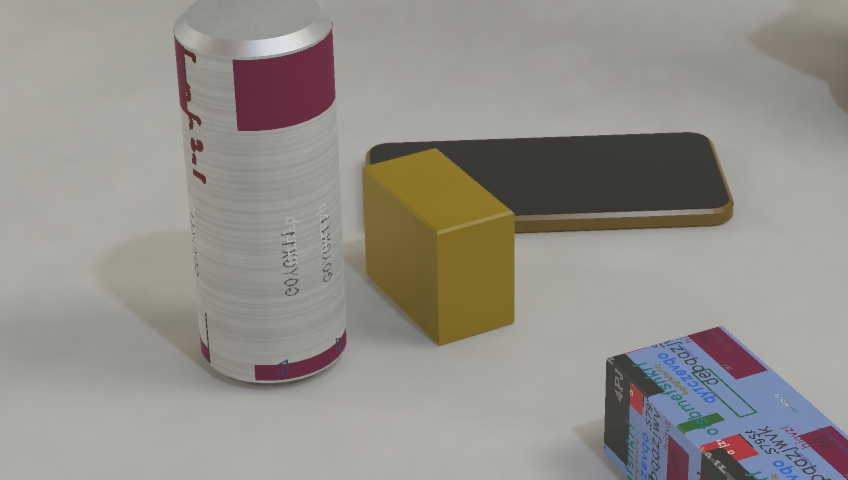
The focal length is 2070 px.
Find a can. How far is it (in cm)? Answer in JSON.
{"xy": [263, 186], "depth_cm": 69.2}
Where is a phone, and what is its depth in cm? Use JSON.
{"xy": [592, 179], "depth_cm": 85.0}
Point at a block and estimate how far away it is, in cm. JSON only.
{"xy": [439, 245], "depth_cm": 73.6}
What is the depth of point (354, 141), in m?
0.902
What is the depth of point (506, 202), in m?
0.834
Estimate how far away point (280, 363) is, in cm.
72.7
